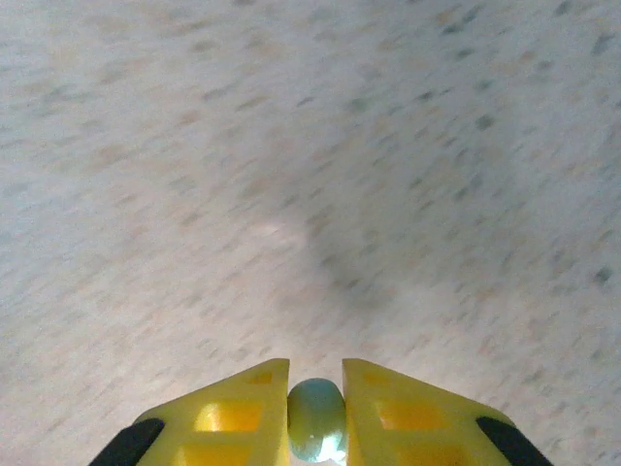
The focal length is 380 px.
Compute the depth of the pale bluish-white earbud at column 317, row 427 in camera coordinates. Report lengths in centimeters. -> about 8.1 centimeters
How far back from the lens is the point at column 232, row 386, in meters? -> about 0.074 meters
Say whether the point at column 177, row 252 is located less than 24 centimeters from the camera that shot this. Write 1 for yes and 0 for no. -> 1
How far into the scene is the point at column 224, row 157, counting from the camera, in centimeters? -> about 9.9 centimeters
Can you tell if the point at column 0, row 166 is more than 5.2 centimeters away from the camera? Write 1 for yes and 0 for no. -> 1
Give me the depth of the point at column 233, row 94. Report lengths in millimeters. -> about 91 millimeters
